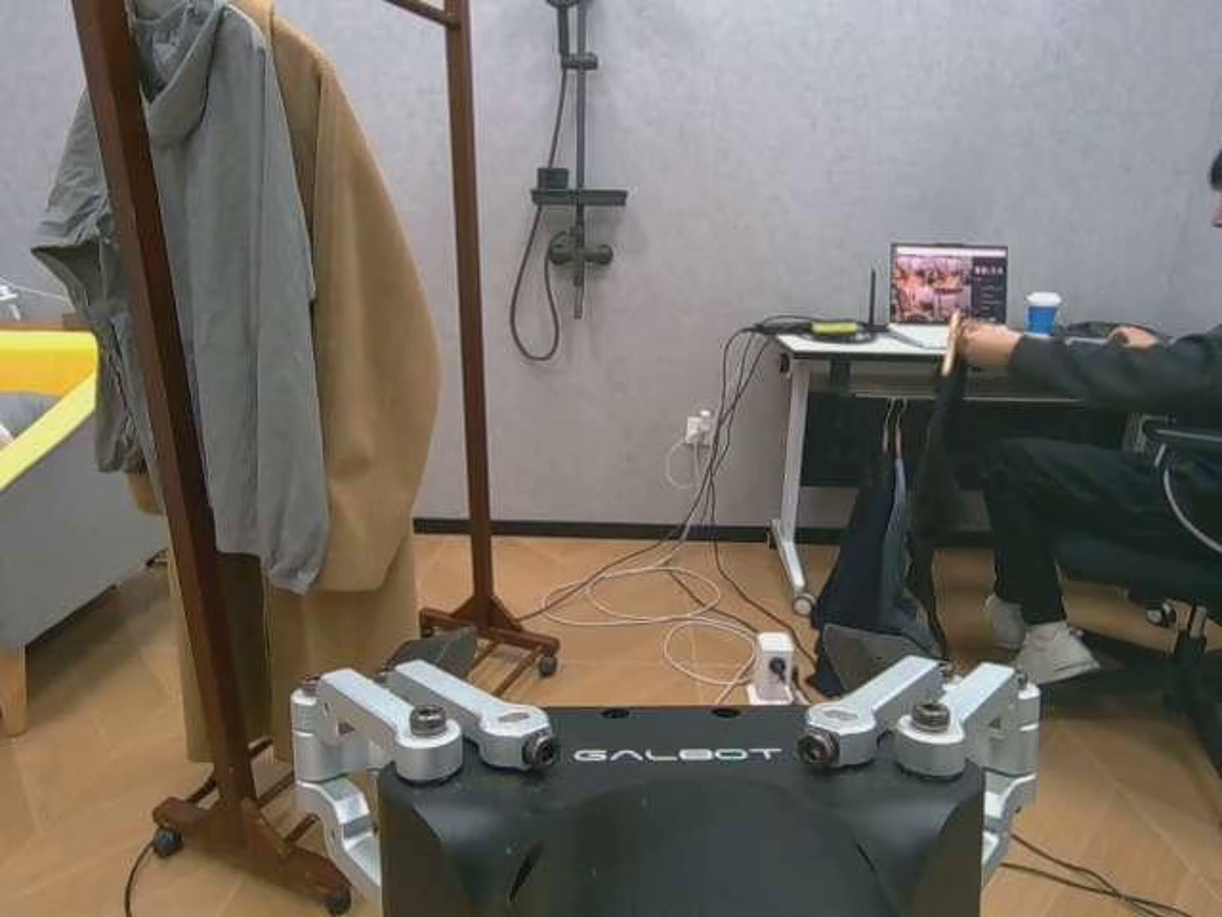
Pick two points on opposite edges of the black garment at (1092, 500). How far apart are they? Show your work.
Actual size ~ 37.5 cm
Opposite edges: (996, 548), (1155, 470)
Apparent size = sqrt((1155 - 996)**2 + (548 - 470)**2) = 177 px
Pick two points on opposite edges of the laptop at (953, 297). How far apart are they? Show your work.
Actual size ~ 33.6 cm
Opposite edges: (890, 297), (1005, 297)
Apparent size = 1005 - 890 = 115 px
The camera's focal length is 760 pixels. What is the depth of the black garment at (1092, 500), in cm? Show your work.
Distance = focal length * actual size / apparent size = 760 * 37.5 / 177 = 161.0 cm
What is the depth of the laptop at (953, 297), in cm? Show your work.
Distance = focal length * actual size / apparent size = 760 * 33.6 / 115 = 222.1 cm
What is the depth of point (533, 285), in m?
2.34
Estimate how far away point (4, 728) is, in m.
1.56
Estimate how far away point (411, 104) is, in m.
2.20
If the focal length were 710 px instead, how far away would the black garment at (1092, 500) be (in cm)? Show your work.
Distance = focal length * actual size / apparent size = 710 * 37.5 / 177 = 150.4 cm
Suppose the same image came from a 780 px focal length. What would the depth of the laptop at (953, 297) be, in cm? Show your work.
Distance = focal length * actual size / apparent size = 780 * 33.6 / 115 = 227.9 cm
